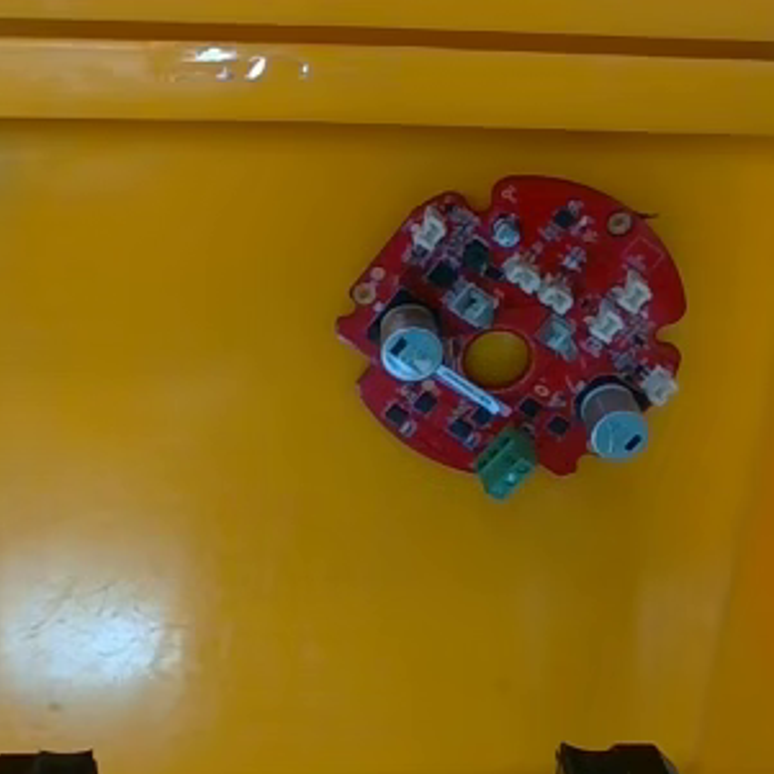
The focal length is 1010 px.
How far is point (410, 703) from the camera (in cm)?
32.8
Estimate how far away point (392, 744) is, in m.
0.333
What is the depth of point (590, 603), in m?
0.321
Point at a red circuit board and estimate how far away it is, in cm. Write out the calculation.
Pixel: (603, 253)
Endpoints: (383, 423), (649, 221)
Size in pixels = √((649 - 383)² + (423 - 221)²) = 334 px
Real size ≈ 9.2 cm
Distance = focal length · real size / size in pixels = 1010 · 9.2 / 334 = 27.8 cm
